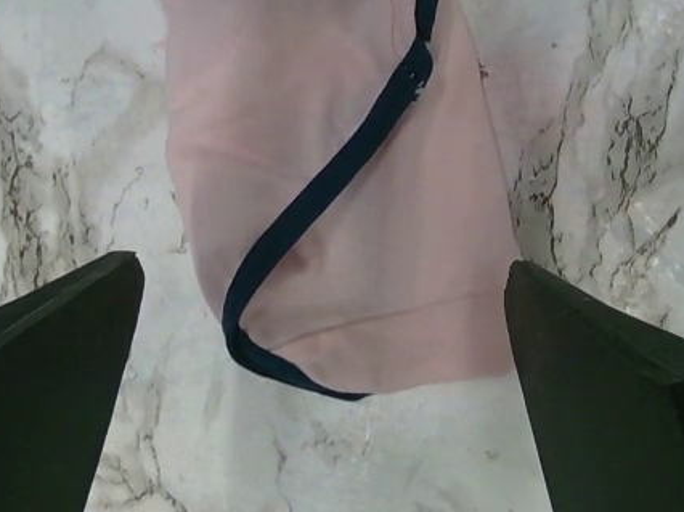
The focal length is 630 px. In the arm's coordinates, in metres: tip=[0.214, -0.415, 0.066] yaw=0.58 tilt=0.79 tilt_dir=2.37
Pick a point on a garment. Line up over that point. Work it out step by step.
Garment: at (336, 174)
Going straight down, the gripper lands at: (343, 253)
Gap right in the image: about -0.002 m
Gap up in the image: about 0.023 m
Image right, in the arm's axes = (cos(yaw), sin(yaw)) = (cos(0.58), sin(0.58)) = (0.836, 0.548)
Image up, in the arm's axes = (-sin(yaw), cos(yaw)) = (-0.548, 0.836)
Move = gap right * image right + gap up * image up = -0.002 * (0.836, 0.548) + 0.023 * (-0.548, 0.836) = (-0.014, 0.018) m
Goal = tip + move = (0.214, -0.415) + (-0.014, 0.018) = (0.200, -0.397) m
Distance to move = sqrt((-0.014)^2 + 0.018^2) = 0.023 m
Lined up already (within 0.02 m)? 0.023 >= 0.02, so no
